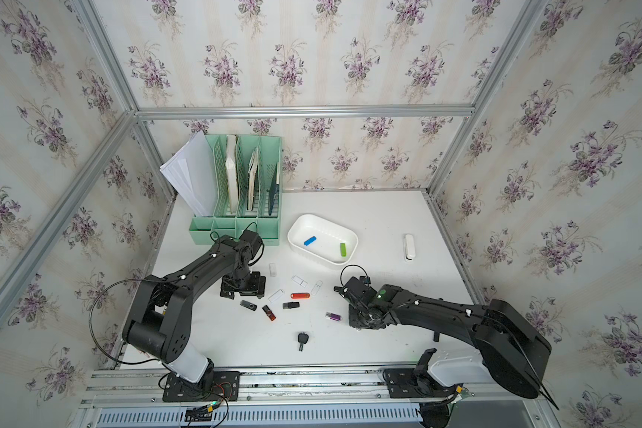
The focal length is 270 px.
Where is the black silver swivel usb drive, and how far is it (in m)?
(252, 306), 0.887 m
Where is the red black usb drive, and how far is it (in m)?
(267, 310), 0.877 m
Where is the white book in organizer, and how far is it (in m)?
(230, 163), 0.947 m
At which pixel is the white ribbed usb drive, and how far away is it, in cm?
(299, 281), 94.7 cm
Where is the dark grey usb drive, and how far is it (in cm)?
(289, 305), 89.7 cm
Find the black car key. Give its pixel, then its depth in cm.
(302, 337), 80.1 cm
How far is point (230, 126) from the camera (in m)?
1.033
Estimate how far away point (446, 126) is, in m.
1.039
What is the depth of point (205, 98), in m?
0.943
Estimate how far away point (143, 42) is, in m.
0.813
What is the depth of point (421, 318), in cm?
54.4
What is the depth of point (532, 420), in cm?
70.5
